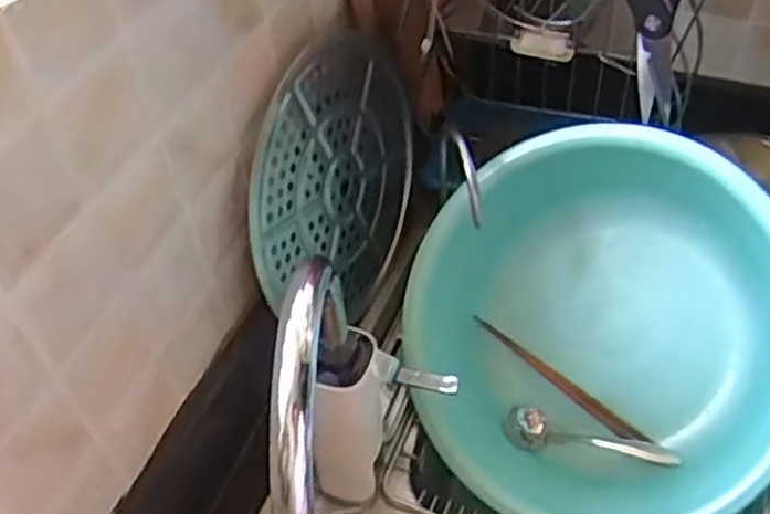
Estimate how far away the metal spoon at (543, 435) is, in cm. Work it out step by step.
Opposite edges: (506, 416), (678, 466)
Real span across the line of sight ≈ 18.5 cm
Span in pixels = √((678 − 506)² + (466 − 416)²) = 179 px
Focal length ≈ 810 px
Distance from the camera = focal length × real span ÷ span in pixels = 810 × 18.5 ÷ 179 = 83.7 cm
